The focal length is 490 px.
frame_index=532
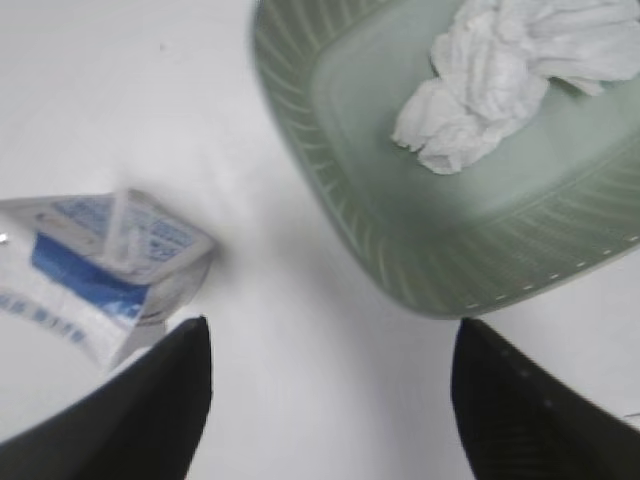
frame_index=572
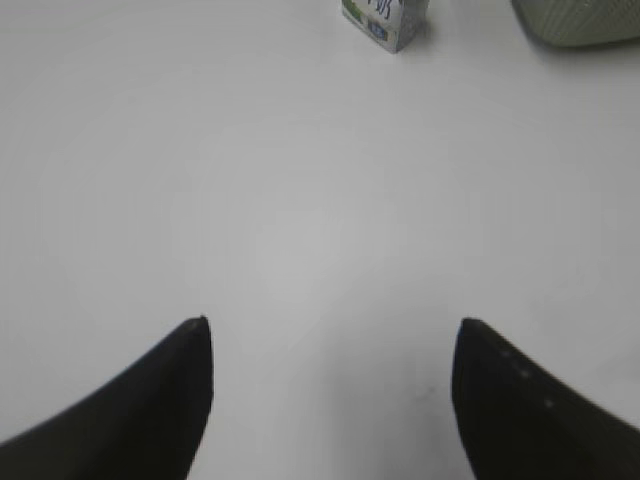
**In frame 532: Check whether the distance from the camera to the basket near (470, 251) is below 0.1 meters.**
no

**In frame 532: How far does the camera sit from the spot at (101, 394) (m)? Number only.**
0.084

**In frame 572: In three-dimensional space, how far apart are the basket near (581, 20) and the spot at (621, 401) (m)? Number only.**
0.276

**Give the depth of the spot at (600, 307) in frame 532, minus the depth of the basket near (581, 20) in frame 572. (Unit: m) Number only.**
-0.079

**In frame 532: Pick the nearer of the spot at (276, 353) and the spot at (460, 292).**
spot at (460, 292)

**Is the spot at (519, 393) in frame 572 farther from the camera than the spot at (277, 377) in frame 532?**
no

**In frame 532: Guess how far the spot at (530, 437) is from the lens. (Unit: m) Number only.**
0.080

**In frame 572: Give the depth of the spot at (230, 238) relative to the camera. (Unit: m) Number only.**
0.389

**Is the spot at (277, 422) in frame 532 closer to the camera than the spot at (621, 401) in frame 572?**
yes

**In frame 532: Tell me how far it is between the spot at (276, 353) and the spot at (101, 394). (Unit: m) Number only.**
0.209

